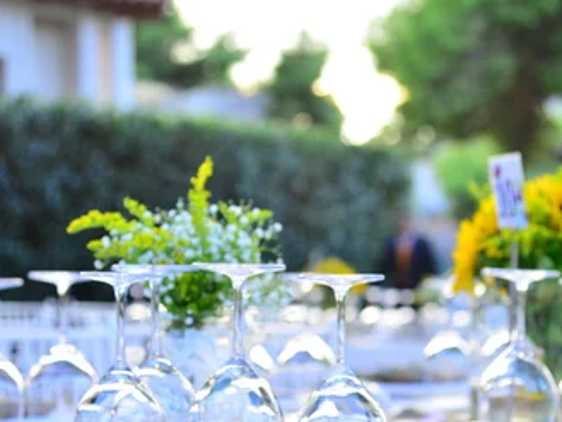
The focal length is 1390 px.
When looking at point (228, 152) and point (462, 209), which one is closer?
point (228, 152)

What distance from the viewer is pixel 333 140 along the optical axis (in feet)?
40.9

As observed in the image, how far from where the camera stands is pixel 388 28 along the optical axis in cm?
1447

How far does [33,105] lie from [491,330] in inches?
256

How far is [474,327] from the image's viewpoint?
365cm

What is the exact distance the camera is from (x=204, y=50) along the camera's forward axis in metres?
23.5

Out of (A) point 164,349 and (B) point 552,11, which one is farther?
(B) point 552,11

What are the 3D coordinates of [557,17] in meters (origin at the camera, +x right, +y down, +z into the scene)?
(2.66, -1.86, 13.38)

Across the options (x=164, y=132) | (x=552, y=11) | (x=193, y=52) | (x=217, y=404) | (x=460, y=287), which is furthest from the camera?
(x=193, y=52)

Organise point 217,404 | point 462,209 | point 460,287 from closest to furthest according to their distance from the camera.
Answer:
point 217,404 → point 460,287 → point 462,209

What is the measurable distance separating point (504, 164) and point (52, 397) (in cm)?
103

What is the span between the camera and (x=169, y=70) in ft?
76.6

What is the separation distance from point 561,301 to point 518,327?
58 centimetres

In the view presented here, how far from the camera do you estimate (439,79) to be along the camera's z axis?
13.9 metres

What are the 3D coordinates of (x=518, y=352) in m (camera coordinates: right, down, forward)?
(0.40, 0.24, 2.34)

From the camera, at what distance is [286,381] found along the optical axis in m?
3.47

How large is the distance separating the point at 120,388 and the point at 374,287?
8.68 m

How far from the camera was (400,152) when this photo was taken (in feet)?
42.9

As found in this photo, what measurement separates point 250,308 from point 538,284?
61cm

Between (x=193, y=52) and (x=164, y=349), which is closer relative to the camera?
(x=164, y=349)

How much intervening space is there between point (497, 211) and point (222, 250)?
64 centimetres

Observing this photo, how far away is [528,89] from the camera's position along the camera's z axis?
14404mm

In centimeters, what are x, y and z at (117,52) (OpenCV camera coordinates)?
(-165, -160, 1418)
